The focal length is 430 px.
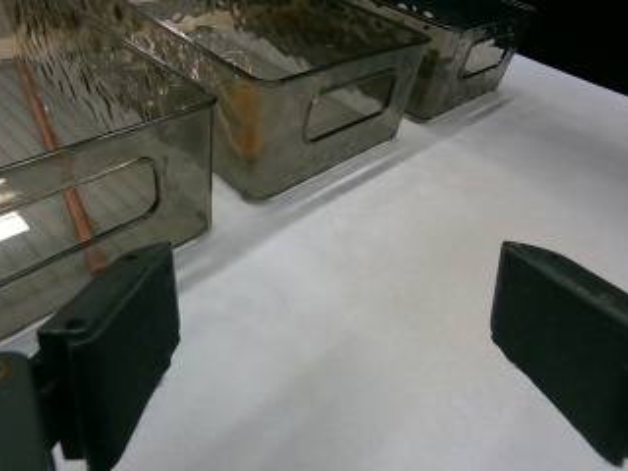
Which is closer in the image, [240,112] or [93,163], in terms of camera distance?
[93,163]

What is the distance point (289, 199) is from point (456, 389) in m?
0.141

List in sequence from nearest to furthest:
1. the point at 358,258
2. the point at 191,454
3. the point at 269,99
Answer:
the point at 191,454 < the point at 269,99 < the point at 358,258

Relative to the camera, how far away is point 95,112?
0.276m

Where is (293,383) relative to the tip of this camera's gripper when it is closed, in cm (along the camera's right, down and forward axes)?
(-1.5, 5.4, 6.3)

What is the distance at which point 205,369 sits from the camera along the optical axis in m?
0.174

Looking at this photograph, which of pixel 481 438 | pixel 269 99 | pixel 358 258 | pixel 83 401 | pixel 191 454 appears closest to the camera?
pixel 83 401

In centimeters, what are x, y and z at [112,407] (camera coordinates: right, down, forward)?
(-3.1, 2.6, 6.4)

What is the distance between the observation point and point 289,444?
15.8 cm

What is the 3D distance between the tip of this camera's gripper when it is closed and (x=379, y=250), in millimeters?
133

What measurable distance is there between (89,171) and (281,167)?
11.6 centimetres

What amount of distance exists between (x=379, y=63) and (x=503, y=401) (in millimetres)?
195

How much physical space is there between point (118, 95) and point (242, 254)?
0.120 metres

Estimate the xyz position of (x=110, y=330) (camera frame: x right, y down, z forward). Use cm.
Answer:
(-3.1, 1.4, 6.4)

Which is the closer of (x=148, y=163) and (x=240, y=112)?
(x=148, y=163)

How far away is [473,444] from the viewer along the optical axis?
16.9 centimetres

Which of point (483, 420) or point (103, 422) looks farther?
point (483, 420)

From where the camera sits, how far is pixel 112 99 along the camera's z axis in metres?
0.251

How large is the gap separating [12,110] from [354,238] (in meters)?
0.248

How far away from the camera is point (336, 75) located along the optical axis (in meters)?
0.234

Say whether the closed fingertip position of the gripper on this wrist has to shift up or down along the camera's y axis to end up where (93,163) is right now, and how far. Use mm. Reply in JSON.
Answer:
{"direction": "up", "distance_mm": 34}

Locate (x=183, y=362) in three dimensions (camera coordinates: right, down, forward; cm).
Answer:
(-5.4, 5.3, 17.5)

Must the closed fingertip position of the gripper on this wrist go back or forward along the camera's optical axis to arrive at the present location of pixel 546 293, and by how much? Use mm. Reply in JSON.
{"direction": "back", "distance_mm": 30}

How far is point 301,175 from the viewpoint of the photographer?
0.268 m

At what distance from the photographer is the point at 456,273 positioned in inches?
9.40

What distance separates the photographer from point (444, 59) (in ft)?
1.069

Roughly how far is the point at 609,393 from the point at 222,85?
20.5cm
